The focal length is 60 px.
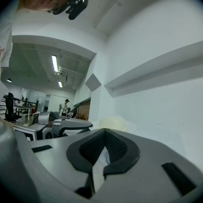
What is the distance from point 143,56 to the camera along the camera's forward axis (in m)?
0.34

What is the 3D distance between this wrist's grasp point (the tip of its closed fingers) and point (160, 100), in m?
0.51

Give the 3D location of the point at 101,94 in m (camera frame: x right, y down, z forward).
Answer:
(-0.003, -0.093, 0.801)

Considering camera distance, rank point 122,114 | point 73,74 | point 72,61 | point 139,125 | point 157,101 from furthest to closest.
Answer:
point 73,74 > point 72,61 > point 122,114 > point 139,125 > point 157,101

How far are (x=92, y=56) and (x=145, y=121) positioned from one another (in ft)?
4.46

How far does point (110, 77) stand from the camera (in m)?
0.71

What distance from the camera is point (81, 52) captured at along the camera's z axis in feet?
3.12

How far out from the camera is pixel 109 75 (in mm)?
754

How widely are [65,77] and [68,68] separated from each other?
62.9 cm

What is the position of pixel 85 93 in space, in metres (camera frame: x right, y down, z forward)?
(-0.513, -0.263, 1.930)

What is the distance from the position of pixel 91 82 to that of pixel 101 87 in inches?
10.65

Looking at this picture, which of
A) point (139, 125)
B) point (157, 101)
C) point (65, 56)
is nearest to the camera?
point (157, 101)

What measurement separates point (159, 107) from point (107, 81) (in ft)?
2.14

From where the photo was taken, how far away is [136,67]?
401 mm

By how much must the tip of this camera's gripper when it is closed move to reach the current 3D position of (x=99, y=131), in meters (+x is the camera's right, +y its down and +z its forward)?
(-0.007, 0.002, -0.010)

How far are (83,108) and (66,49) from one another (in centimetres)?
208.5

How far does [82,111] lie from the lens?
2447 millimetres

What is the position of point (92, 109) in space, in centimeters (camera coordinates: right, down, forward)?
(-13.7, 13.0, 95.3)

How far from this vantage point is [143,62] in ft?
1.13

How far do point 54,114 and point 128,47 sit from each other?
0.86 metres

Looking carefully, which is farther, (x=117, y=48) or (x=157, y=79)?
(x=117, y=48)

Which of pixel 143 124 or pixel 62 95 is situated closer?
pixel 143 124

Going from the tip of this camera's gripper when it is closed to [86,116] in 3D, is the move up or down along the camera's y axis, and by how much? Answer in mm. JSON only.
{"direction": "down", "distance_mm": 464}

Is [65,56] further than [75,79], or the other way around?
[75,79]

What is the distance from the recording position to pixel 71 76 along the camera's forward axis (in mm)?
3659

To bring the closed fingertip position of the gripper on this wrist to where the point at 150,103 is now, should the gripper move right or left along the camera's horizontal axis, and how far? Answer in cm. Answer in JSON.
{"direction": "right", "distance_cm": 40.5}

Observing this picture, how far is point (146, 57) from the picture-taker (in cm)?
32.0
